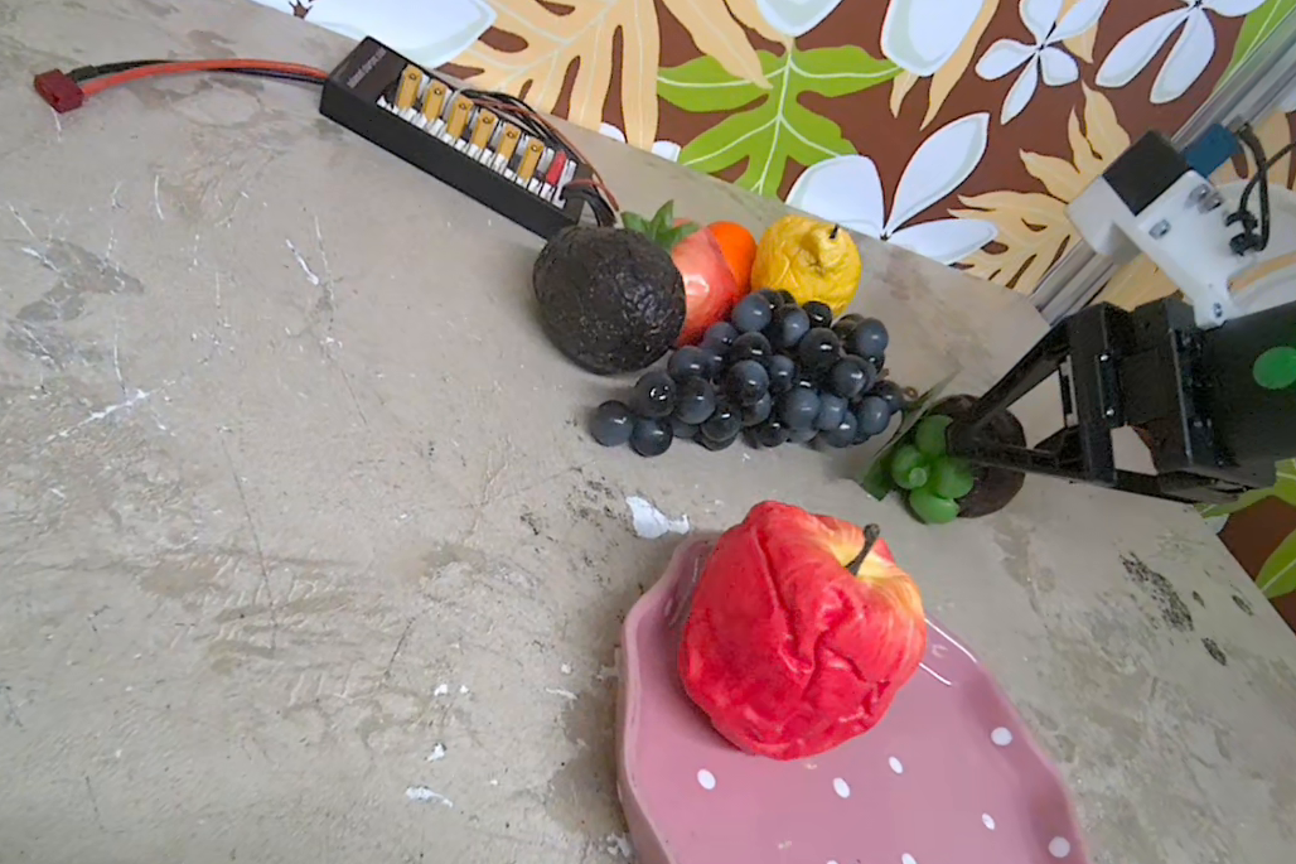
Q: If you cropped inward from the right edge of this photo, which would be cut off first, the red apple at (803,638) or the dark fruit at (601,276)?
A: the red apple
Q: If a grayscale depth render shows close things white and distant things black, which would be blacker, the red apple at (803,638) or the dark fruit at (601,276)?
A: the dark fruit
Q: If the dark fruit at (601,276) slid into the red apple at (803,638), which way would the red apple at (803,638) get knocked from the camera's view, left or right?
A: right
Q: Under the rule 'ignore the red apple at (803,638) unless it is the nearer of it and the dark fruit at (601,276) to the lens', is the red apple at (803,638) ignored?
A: no
